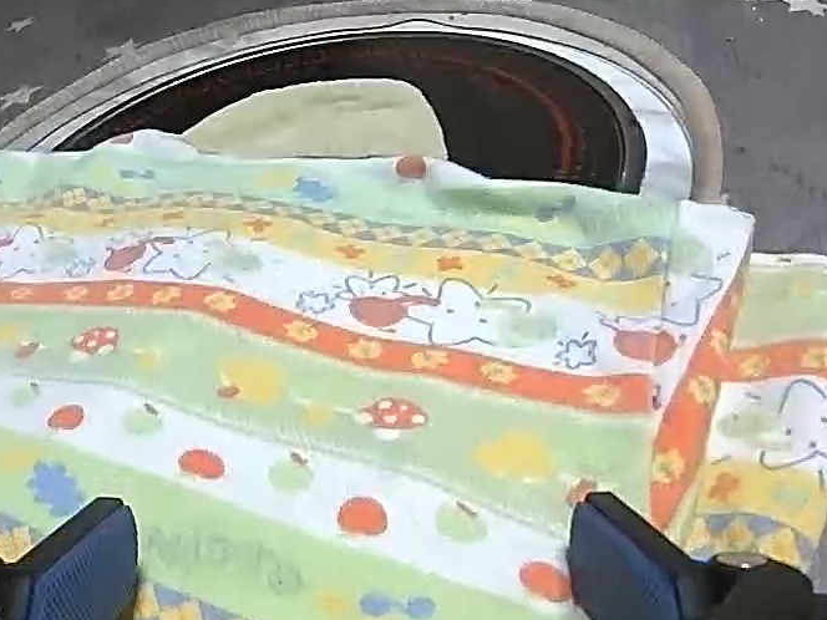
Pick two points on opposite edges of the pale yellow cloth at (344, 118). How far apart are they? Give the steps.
Real size ≈ 9.0 cm
Edge pixels: (206, 117), (436, 119)
Size in pixels = sqrt((436 - 206)^2 + (119 - 117)^2) = 230 px
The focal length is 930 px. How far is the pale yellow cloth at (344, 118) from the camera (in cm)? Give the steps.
Depth = focal length * real size / size in pixels = 930 * 9.0 / 230 = 36.4 cm
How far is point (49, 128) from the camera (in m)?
0.402
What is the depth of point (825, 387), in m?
0.173
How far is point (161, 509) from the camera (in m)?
0.176
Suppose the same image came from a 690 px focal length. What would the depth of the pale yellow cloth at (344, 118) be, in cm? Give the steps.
Depth = focal length * real size / size in pixels = 690 * 9.0 / 230 = 27.0 cm
